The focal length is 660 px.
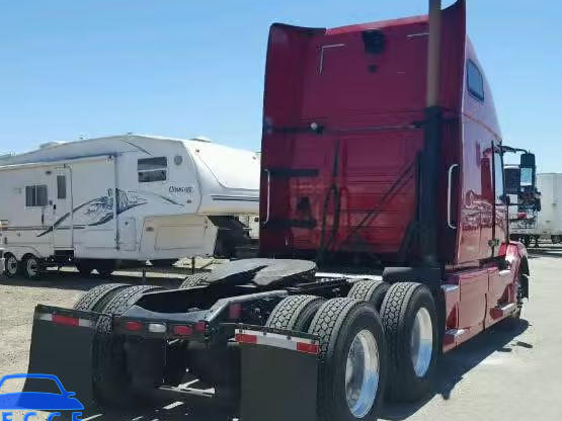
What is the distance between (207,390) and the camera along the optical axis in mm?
5604

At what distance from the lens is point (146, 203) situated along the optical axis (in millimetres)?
14140

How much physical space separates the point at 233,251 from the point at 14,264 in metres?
5.73

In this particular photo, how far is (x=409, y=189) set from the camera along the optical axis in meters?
7.07

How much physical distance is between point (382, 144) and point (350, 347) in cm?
314

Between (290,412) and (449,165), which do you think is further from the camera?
(449,165)

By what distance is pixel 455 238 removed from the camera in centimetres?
683

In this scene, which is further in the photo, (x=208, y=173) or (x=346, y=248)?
(x=208, y=173)

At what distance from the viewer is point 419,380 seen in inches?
231

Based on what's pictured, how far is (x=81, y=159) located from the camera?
594 inches

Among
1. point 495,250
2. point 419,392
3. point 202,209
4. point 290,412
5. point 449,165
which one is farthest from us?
point 202,209

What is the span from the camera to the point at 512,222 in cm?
984

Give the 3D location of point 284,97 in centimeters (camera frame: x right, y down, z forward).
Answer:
(4, -133, 778)

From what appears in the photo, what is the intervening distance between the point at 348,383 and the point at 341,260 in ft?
9.42

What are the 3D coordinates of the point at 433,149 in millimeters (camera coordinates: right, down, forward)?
(1597, -640, 6868)

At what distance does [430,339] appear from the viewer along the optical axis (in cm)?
619

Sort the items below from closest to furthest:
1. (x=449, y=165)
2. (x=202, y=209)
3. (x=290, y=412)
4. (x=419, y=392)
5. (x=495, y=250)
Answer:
(x=290, y=412) → (x=419, y=392) → (x=449, y=165) → (x=495, y=250) → (x=202, y=209)

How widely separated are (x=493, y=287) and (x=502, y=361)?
969mm

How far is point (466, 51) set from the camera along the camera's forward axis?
6.90 meters

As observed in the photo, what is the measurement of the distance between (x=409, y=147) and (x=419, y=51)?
1.07 meters

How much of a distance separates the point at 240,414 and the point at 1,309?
316 inches

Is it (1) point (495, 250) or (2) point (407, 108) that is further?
(1) point (495, 250)

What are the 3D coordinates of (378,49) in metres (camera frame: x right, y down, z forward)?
(1.09, -1.81, 7.37)
